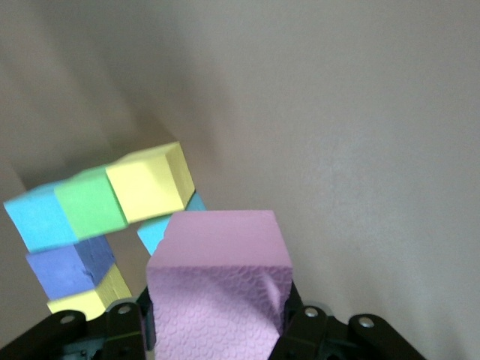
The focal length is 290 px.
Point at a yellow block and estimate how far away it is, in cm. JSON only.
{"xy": [151, 179], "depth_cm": 28.4}
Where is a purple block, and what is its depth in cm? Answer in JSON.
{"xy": [219, 269], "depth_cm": 11.9}
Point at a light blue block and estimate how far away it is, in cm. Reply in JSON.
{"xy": [151, 232], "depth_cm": 30.4}
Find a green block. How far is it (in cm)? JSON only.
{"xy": [87, 198], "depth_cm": 29.3}
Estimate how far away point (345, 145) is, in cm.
32.2
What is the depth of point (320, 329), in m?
0.10
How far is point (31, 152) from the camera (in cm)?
34.1
